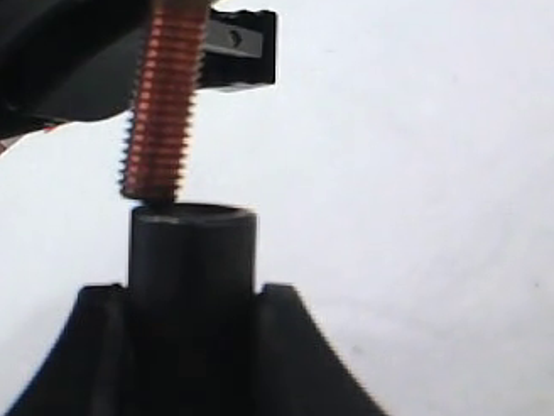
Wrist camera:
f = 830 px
Between pixel (551, 349) and pixel (509, 186), the lens is nearest to pixel (551, 349).
Pixel (414, 276) appears at a camera distance of 41.0 centimetres.
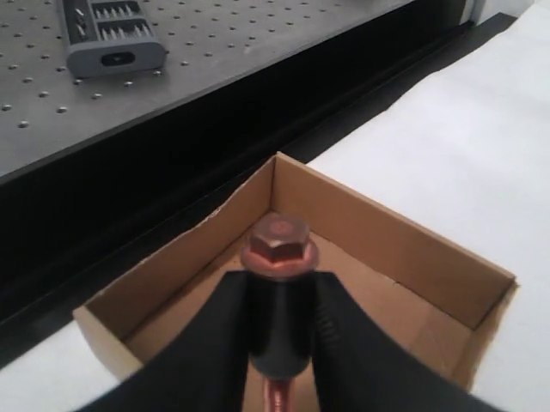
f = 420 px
Between pixel (451, 281) and pixel (202, 81), the lens is nearest to pixel (451, 281).
Pixel (395, 168) appears at a camera distance of 34.1 centimetres.
